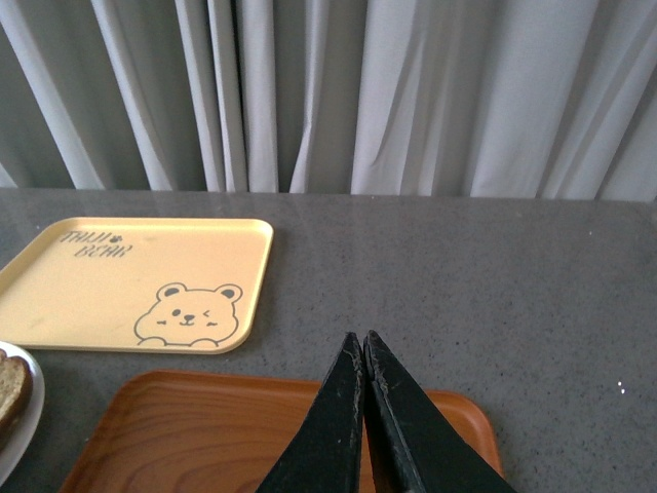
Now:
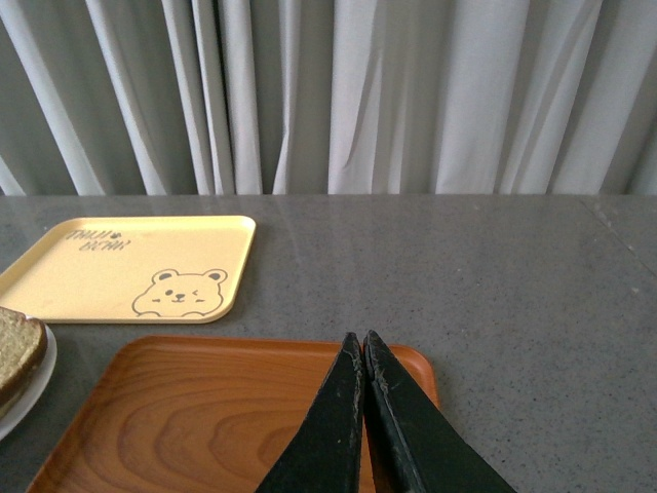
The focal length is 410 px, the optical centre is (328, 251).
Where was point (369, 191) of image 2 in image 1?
[397, 192]
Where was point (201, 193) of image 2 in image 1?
[211, 190]
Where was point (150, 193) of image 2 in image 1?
[154, 188]
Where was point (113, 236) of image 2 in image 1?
[113, 240]
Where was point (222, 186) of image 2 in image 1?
[234, 182]
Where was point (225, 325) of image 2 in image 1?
[241, 356]
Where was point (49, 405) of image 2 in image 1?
[35, 459]
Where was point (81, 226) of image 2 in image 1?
[77, 227]
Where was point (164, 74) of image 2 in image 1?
[171, 56]
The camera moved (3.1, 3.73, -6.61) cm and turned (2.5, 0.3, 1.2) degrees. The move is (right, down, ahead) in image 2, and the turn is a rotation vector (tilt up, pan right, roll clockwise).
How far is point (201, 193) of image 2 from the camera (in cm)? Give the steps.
Same point in image 1: (211, 190)
Lens distortion: small
With the camera's turn undone = (211, 190) rotated by (-2.5, -0.3, -1.2) degrees = (208, 211)
Disparity in y = 211 - 193 = 18 px
Pixels from centre = 211 - 251 = -40 px
Depth = (focal length * move down - pixels from centre * move ahead) / disparity = (410 * 3.73 - (-40) * (-6.61)) / 18 = (1529.3 - 264.4) / 18 = 1264.9 / 18 = 70.3 cm
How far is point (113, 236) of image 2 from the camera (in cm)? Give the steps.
Same point in image 1: (113, 240)
Lens distortion: small
With the camera's turn undone = (113, 240) rotated by (-2.5, -0.3, -1.2) degrees = (110, 262)
Disparity in y = 262 - 236 = 26 px
Pixels from centre = 262 - 251 = 11 px
Depth = (focal length * move down - pixels from centre * move ahead) / disparity = (410 * 3.73 - 11 * (-6.61)) / 26 = (1529.3 - (-72.71)) / 26 = 1602.01 / 26 = 61.6 cm
